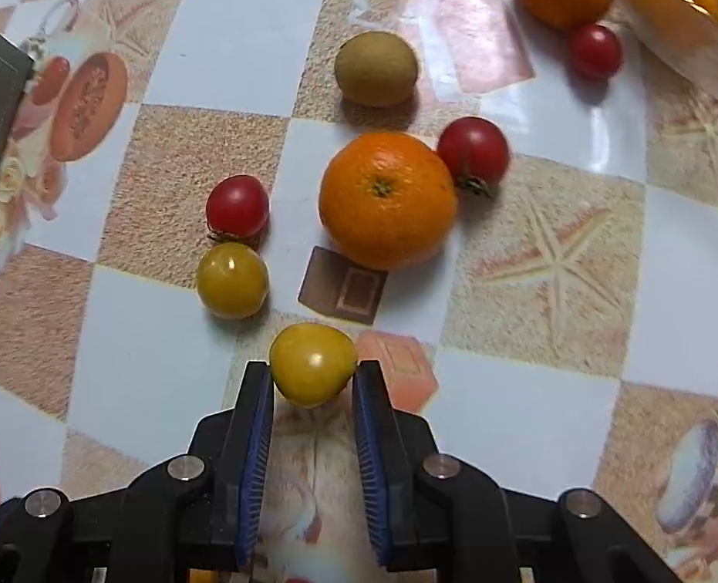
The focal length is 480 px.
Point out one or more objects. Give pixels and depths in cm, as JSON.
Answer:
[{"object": "large mandarin", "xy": [388, 199], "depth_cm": 11.9}, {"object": "green-brown fruit", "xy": [376, 69], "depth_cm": 13.2}, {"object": "yellow cherry tomato", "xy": [312, 361], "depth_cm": 11.7}]

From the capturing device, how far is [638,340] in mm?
137

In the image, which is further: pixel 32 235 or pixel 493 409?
pixel 32 235

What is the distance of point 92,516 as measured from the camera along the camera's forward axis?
0.226ft

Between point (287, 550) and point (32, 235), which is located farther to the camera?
point (32, 235)

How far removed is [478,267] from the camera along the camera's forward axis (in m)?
0.14

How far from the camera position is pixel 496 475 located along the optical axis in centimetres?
13.9

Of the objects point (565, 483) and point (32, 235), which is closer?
point (565, 483)

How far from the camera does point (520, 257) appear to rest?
0.471ft

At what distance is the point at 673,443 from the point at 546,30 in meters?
0.15

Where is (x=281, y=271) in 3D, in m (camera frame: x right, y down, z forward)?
(-0.025, -0.006, 0.152)

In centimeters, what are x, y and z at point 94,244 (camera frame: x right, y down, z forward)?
(-10.1, -1.7, 16.1)

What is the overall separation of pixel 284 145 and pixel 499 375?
103 mm

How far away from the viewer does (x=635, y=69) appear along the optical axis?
143 millimetres

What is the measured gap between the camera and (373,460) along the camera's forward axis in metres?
0.09

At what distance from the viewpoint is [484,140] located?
12.8 cm

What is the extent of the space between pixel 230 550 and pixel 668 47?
0.18 meters
